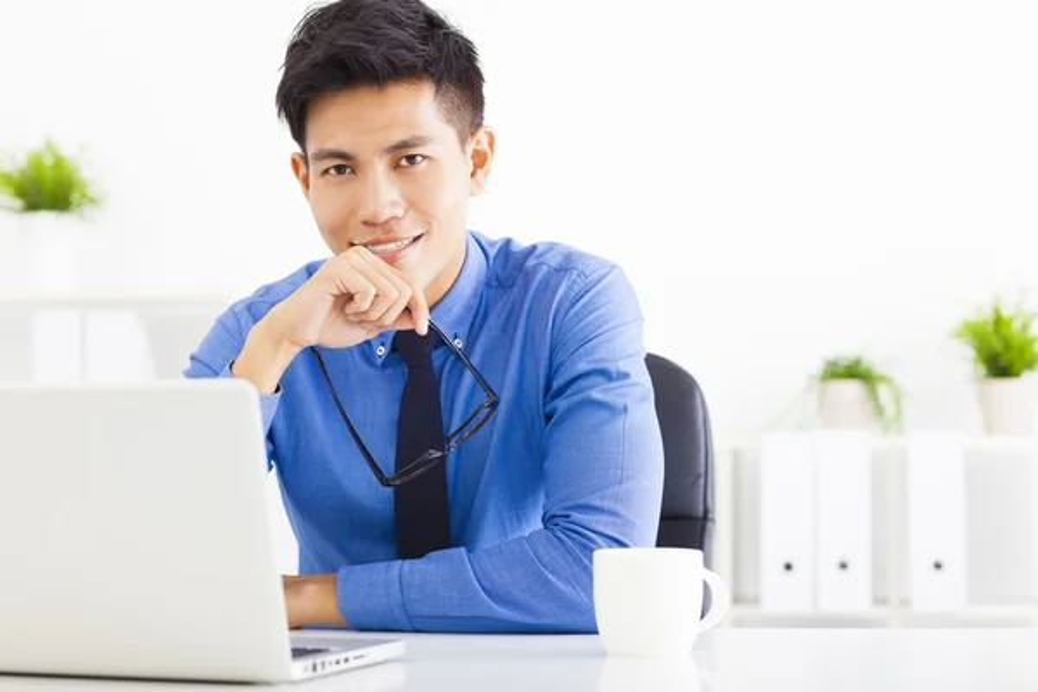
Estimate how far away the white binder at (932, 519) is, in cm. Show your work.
Edges: (934, 432), (938, 608)
Actual size ≈ 38.7 cm
Size in the image = √((938 - 934)² + (608 - 432)²) = 176 px
Focal length ≈ 1370 px
Depth = focal length · actual size / size in the image = 1370 · 38.7 / 176 = 301.2 cm
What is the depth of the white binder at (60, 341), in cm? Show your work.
Edges: (57, 310), (57, 383)
Actual size ≈ 16.8 cm
Size in the image = 383 - 310 = 73 px
Depth = focal length · actual size / size in the image = 1370 · 16.8 / 73 = 315.3 cm
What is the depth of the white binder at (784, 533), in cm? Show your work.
Edges: (787, 432), (786, 611)
Actual size ≈ 39.8 cm
Size in the image = √((787 - 786)² + (611 - 432)²) = 179 px
Depth = focal length · actual size / size in the image = 1370 · 39.8 / 179 = 304.6 cm
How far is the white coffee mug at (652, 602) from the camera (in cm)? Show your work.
Edges: (593, 602), (729, 602)
Actual size ≈ 10.6 cm
Size in the image = 729 - 593 = 136 px
Depth = focal length · actual size / size in the image = 1370 · 10.6 / 136 = 106.8 cm
